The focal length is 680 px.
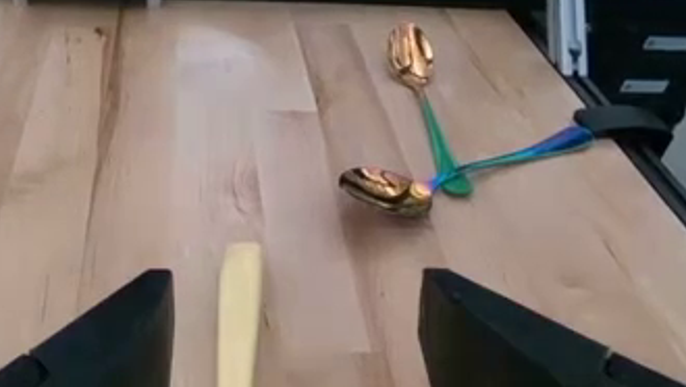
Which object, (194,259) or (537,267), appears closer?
(194,259)

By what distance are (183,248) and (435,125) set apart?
19.0 centimetres

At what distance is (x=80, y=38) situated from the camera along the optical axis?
46.3 centimetres

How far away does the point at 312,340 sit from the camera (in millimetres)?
300

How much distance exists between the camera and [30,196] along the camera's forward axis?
336mm

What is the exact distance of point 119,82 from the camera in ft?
1.407

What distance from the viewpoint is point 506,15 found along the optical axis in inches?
23.26

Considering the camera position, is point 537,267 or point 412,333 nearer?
point 412,333

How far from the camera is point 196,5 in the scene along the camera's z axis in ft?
1.729

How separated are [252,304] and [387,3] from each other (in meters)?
0.351

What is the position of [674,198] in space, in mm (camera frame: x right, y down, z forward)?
(190, 3, 424)

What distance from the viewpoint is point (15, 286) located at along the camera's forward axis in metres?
0.291

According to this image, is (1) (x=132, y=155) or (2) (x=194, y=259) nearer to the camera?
(2) (x=194, y=259)

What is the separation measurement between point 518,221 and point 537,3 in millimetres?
268

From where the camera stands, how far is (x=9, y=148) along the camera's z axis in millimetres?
362

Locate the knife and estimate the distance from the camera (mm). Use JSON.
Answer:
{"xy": [233, 352], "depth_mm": 285}

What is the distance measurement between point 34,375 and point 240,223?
0.929ft

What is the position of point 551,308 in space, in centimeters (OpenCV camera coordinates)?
(9.7, 5.5, 33.9)
